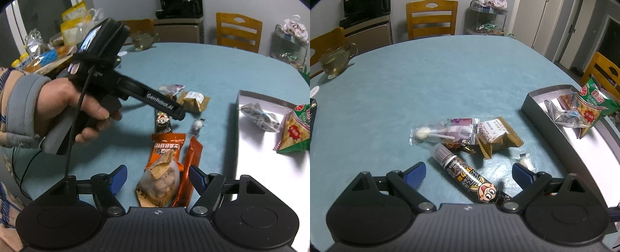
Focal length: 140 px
please estimate depth for the orange-red stick wrapper seen at (192, 152)
Say it as you would aloud. -> twenty-one centimetres
please estimate depth for the surface at (200, 179)
Say it as you would aloud. -> ten centimetres
please estimate depth for the surface at (51, 113)
Say it as you would aloud. -> fourteen centimetres
